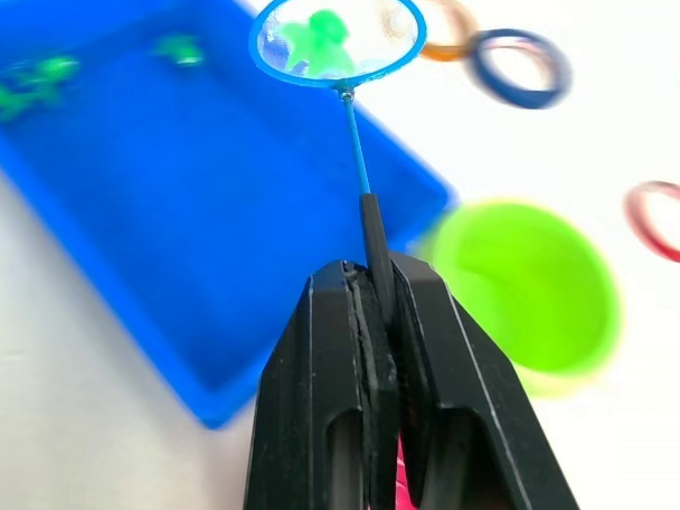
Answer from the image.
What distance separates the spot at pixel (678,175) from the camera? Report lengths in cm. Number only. 41.0
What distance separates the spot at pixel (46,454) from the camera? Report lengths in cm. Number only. 20.4
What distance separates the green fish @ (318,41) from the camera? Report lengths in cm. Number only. 19.4
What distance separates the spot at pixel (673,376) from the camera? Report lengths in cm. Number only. 29.8
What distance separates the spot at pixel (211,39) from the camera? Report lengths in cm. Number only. 32.2
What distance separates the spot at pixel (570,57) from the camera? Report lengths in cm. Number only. 47.1
